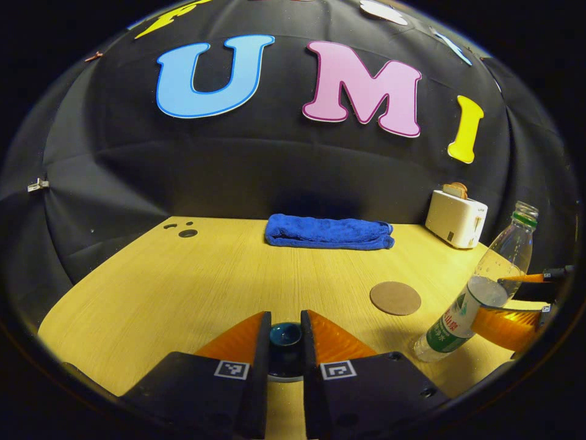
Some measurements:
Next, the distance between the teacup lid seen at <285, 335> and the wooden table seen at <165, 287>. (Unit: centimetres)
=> 26.7 cm
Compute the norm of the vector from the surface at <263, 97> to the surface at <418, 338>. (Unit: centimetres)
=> 61.7 cm
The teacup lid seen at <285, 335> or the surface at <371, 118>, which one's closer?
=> the teacup lid seen at <285, 335>
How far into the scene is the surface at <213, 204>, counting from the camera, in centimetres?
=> 56.0 cm
